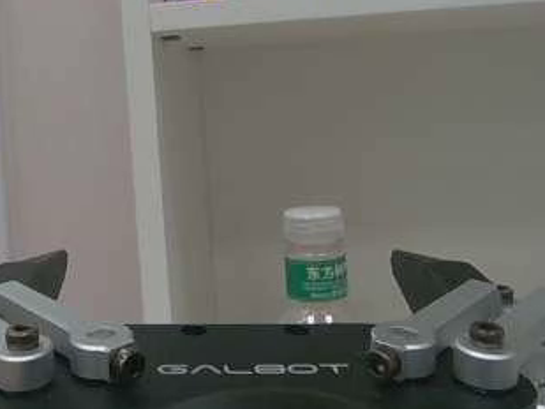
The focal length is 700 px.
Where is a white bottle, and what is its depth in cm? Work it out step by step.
Pixel: (311, 228)
Edge pixels: (284, 265), (346, 265)
Size in pixels = 346 - 284 = 62 px
Physical size ≈ 4.0 cm
Distance from the camera = focal length · physical size / size in pixels = 700 · 4.0 / 62 = 45.2 cm
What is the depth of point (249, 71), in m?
0.67
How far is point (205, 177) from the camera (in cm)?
66.6
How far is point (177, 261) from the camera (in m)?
0.48
